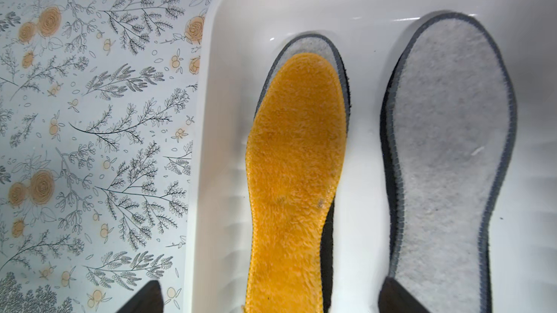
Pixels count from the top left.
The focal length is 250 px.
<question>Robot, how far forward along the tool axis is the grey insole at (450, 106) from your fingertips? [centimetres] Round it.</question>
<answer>Around 12 cm to go.</answer>
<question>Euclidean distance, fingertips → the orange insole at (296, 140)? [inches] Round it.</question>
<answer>That's about 5 in.</answer>
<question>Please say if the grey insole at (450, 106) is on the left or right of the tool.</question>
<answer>From what I can see, right.</answer>
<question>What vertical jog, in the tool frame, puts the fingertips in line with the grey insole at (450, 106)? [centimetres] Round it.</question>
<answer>Move the gripper 3 cm up.</answer>
